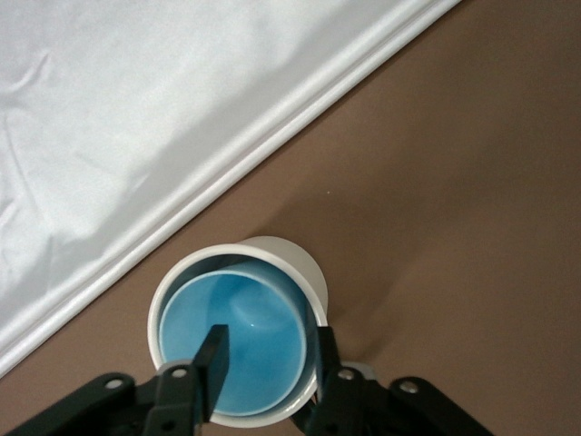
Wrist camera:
Relative to the camera, point (x=498, y=173) sits at a depth of 227 millimetres.
Relative to the camera, point (x=147, y=349) sits at a depth of 272 millimetres.
Relative to the camera, point (x=327, y=401) sits at a depth of 98 millimetres.
Relative to the camera, point (x=144, y=24) sits at a depth of 257 millimetres.
